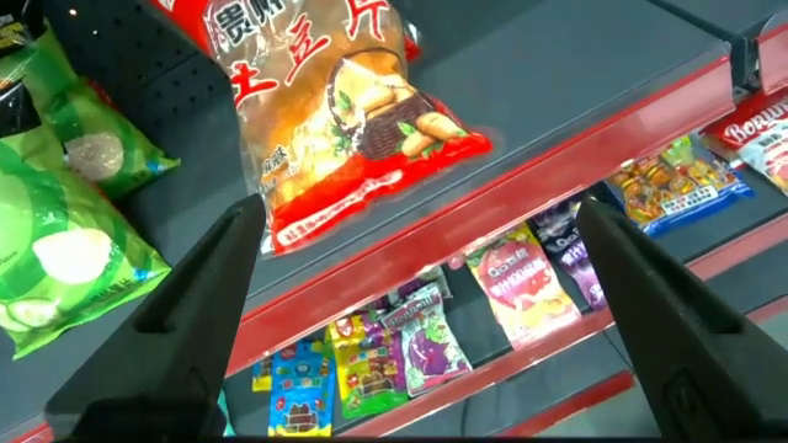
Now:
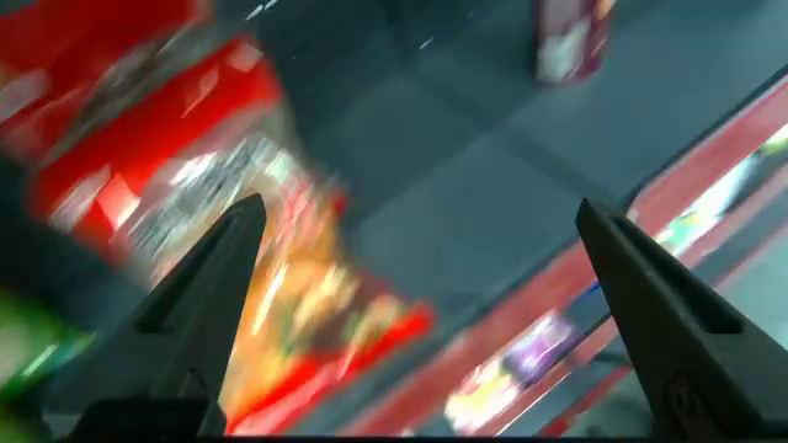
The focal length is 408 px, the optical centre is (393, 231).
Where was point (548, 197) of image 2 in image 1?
[647, 29]
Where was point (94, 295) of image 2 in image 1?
[189, 125]
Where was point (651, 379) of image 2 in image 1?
on the gripper
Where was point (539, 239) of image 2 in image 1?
[627, 68]
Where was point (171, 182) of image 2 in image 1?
out of view
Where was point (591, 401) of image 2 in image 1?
hidden
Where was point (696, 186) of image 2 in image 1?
out of view
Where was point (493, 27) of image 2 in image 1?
out of view
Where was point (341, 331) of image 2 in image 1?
[395, 125]
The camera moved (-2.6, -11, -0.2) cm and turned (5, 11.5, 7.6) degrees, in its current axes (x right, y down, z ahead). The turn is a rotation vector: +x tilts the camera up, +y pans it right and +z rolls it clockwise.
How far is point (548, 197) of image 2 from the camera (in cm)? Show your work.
Same point in image 1: (647, 29)
Lens distortion: small
With the camera's turn undone = (647, 29) rotated by (-5, -11.5, -7.6) degrees = (516, 64)
Disparity in y = 64 - 197 = -133 px
Pixels from centre = 64 - 231 = -167 px
Depth = (focal length * move down - pixels from centre * move ahead) / disparity = (408 * (-11) - (-167) * (-0.2)) / (-133) = (-4488 - 33.4) / (-133) = -4521.4 / (-133) = 34.0 cm
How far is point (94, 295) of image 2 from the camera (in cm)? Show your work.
Same point in image 1: (189, 125)
Lens distortion: small
With the camera's turn undone = (189, 125) rotated by (-5, -11.5, -7.6) degrees = (66, 187)
Disparity in y = 187 - 295 = -108 px
Pixels from centre = 187 - 231 = -44 px
Depth = (focal length * move down - pixels from centre * move ahead) / disparity = (408 * (-11) - (-44) * (-0.2)) / (-108) = (-4488 - 8.8) / (-108) = -4496.8 / (-108) = 41.6 cm
